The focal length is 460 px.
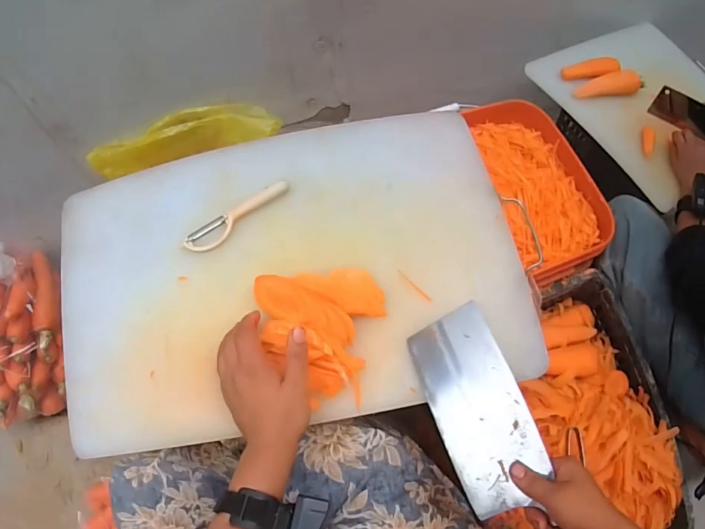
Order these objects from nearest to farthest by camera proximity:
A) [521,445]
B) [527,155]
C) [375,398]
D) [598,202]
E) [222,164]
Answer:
[521,445]
[375,398]
[222,164]
[598,202]
[527,155]

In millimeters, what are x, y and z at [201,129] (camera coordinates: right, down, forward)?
(-262, -255, 786)

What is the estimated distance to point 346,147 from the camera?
578 millimetres

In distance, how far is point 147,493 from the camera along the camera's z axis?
1.237 feet

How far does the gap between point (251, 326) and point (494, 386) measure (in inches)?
9.60

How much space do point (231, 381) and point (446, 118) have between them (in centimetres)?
43.0

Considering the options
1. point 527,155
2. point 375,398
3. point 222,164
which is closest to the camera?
point 375,398

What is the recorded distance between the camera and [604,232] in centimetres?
68.6

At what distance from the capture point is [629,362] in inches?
26.77

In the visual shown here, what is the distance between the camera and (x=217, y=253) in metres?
0.520

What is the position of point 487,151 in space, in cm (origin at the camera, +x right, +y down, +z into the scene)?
(23.5, -20.1, 76.1)

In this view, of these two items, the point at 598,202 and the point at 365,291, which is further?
the point at 598,202

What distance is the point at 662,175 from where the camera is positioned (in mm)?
665

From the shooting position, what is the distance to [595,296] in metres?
0.731

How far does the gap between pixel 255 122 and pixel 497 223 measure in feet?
1.444

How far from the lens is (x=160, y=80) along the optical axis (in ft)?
2.240

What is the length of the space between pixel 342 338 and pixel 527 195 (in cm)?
42.8

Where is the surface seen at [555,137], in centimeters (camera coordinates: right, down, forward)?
(36.1, -23.7, 74.4)

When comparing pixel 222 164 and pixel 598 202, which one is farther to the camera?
pixel 598 202

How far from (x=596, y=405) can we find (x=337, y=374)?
0.432m

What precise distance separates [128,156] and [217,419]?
1.743ft

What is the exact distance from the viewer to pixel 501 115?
0.776 meters
